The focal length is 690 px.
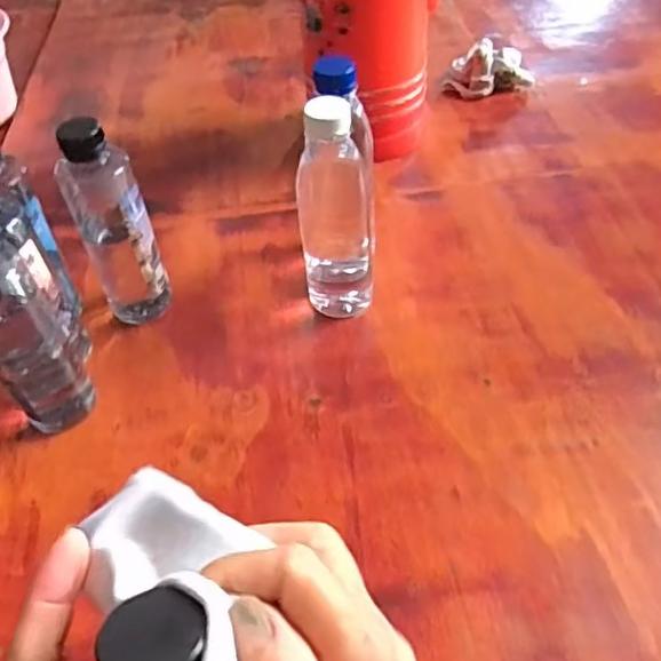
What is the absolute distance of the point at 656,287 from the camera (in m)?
0.584

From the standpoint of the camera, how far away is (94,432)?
52.3 centimetres

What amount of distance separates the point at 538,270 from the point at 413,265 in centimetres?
10.9

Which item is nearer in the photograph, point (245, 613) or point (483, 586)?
point (245, 613)

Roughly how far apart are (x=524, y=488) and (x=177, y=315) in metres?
0.321

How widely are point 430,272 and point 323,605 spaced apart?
44.0cm

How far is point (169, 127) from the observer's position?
80.5cm

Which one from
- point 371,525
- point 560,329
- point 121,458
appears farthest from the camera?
point 560,329

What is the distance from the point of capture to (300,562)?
0.704ft

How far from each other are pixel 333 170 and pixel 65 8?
0.817 metres

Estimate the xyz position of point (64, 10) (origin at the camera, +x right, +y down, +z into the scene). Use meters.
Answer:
(-0.420, -0.505, 1.087)

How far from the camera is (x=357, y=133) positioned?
1.812 ft

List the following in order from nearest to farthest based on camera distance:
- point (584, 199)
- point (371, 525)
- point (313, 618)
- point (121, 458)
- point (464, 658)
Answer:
1. point (313, 618)
2. point (464, 658)
3. point (371, 525)
4. point (121, 458)
5. point (584, 199)

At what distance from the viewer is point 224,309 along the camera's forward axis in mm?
600

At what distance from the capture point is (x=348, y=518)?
46.0 centimetres

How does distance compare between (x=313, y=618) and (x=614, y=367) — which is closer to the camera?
(x=313, y=618)

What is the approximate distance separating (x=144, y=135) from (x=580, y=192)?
0.486 m

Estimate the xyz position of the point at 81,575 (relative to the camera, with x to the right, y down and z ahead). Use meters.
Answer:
(-0.090, 0.089, 0.248)

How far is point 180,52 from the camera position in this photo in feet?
3.109

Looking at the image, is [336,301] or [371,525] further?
[336,301]

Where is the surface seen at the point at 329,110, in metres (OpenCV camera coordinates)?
(0.000, -0.149, 0.466)

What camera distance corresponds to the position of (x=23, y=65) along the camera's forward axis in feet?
3.115

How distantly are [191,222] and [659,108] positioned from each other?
53.2cm
